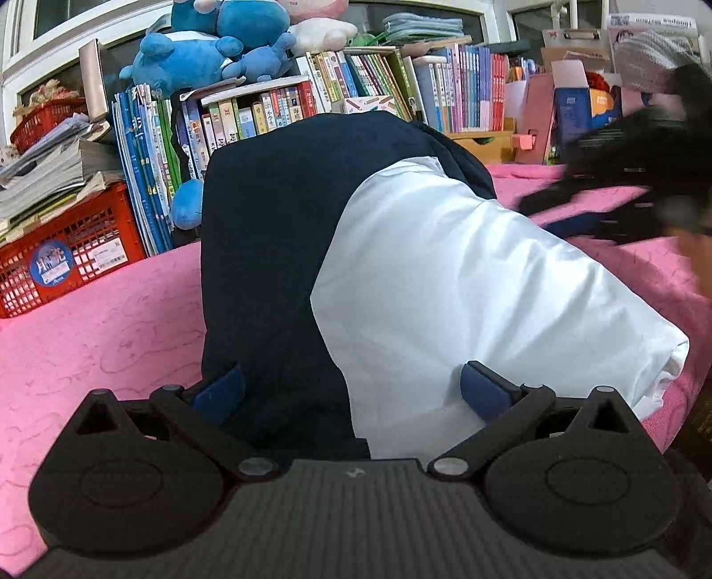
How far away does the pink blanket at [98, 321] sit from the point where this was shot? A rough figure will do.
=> approximately 29 cm
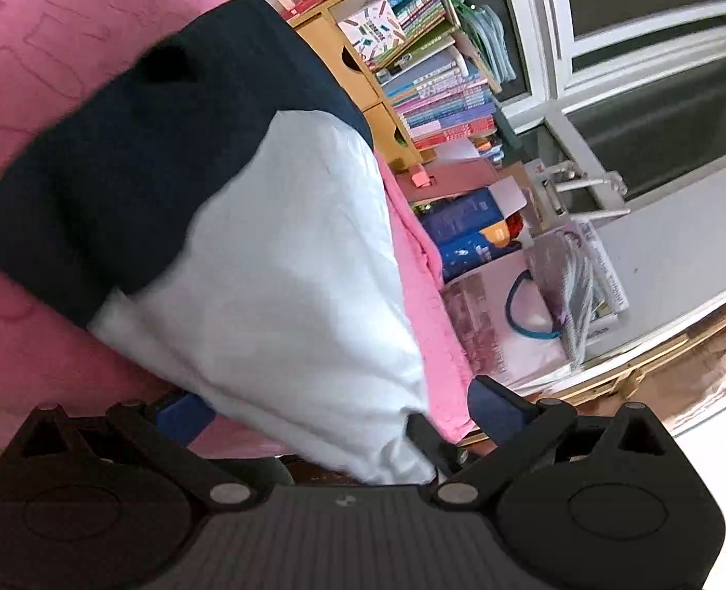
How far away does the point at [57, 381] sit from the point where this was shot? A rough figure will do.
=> approximately 9 cm
